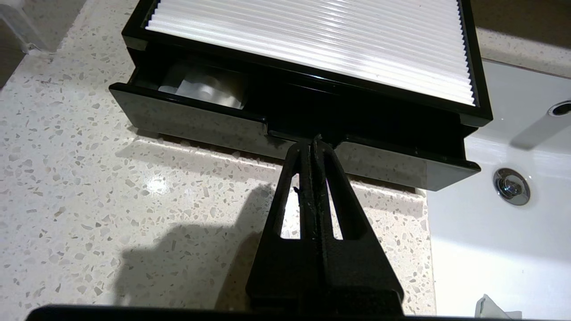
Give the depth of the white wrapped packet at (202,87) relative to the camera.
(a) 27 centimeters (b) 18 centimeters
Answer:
b
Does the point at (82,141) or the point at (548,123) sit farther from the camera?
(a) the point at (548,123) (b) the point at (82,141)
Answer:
a
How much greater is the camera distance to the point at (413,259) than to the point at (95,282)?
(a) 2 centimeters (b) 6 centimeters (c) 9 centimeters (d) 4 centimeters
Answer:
d
